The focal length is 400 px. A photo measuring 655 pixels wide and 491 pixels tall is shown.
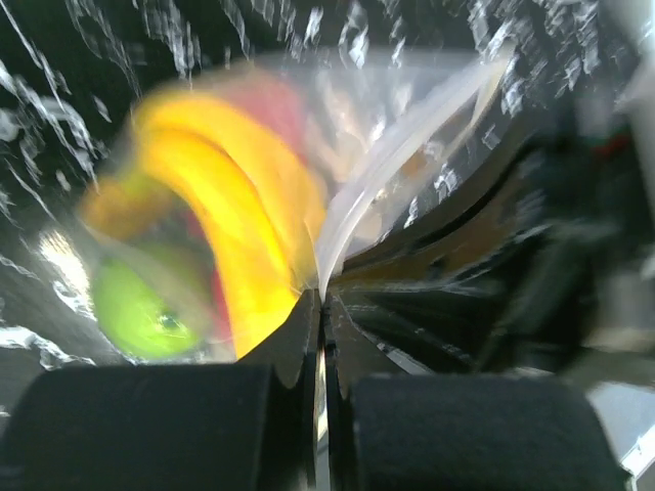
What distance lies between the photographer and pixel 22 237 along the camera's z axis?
0.918ft

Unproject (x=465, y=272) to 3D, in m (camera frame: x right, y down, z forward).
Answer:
(0.042, 0.007, 0.124)

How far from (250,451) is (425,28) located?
0.429 meters

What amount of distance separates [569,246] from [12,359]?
1.184ft

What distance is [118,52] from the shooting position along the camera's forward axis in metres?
0.282

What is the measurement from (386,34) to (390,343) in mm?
312

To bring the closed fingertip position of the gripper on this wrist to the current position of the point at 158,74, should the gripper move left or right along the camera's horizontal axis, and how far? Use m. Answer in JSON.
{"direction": "left", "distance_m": 0.126}

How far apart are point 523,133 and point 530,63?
16.32 inches

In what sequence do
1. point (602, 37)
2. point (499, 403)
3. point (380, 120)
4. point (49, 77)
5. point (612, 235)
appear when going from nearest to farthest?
point (499, 403), point (612, 235), point (49, 77), point (380, 120), point (602, 37)

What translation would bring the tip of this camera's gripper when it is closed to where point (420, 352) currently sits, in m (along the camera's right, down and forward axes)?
(0.038, 0.021, 0.008)

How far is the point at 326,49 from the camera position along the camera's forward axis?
34.5cm

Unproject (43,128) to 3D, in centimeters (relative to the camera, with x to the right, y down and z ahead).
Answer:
(-19.7, -8.4, 27.3)

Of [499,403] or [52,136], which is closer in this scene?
[499,403]

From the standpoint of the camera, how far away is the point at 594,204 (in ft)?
0.325

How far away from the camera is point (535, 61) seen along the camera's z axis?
1.469 ft

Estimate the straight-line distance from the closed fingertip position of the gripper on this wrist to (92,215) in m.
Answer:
0.232

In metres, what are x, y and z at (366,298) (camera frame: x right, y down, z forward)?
(0.015, 0.019, 0.159)

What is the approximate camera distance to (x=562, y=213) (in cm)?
9.9

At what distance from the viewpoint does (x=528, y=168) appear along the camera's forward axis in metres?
0.107

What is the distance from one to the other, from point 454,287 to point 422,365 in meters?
0.042

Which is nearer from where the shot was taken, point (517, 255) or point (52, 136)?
point (517, 255)

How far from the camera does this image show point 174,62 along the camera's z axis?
0.298 m

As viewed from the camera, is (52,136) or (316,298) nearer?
(316,298)

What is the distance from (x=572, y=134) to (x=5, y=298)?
1.154 feet

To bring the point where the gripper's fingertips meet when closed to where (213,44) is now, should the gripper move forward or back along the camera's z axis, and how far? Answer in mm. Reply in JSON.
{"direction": "forward", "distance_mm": 158}

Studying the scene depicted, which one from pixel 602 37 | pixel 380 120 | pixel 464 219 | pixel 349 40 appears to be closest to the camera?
pixel 464 219

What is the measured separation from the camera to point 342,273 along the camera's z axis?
0.168 metres
